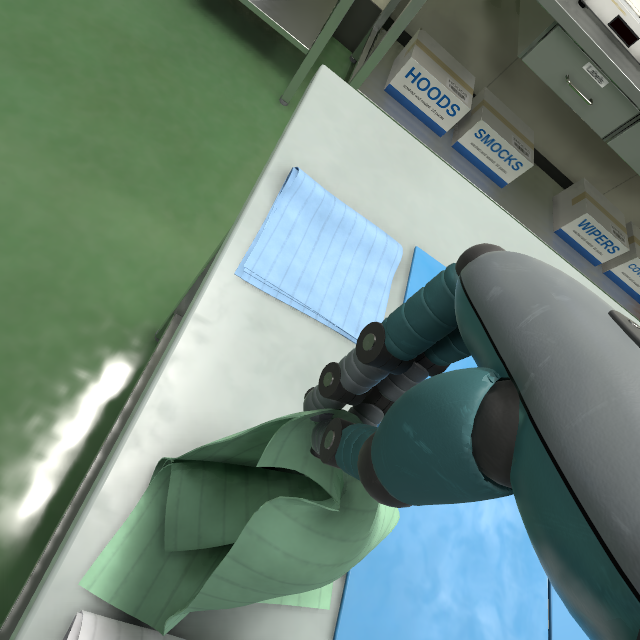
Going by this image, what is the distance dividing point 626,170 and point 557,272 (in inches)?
111.19

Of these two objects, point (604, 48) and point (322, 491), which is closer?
point (322, 491)

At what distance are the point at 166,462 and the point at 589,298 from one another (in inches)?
10.46

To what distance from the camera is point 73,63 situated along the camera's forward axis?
1.402 meters

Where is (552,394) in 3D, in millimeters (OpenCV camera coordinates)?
(42, 13, 83)

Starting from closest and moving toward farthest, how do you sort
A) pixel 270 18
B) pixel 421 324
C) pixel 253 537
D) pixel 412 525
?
pixel 421 324 < pixel 253 537 < pixel 412 525 < pixel 270 18

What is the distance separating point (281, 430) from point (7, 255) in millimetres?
1185

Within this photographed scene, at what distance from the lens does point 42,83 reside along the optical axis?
1.322m

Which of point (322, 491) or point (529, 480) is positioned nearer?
point (529, 480)

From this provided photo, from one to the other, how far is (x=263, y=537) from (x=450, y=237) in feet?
1.598

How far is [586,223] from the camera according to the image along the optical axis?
7.046 feet

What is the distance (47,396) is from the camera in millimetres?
1038

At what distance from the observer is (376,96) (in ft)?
6.085

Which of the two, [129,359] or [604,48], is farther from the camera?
[604,48]

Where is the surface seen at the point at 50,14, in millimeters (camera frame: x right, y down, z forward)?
(-828, -939, 1425)

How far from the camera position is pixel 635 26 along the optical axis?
1434 millimetres

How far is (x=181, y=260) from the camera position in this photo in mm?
1344

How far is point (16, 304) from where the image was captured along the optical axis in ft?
3.525

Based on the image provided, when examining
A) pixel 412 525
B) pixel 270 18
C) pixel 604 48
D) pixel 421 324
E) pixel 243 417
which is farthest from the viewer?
pixel 270 18

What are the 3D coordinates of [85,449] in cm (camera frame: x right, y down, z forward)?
(-52.5, 29.0, 103.8)

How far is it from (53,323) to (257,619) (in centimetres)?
100.9

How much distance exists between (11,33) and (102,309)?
0.877m

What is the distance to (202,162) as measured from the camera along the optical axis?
4.988 feet
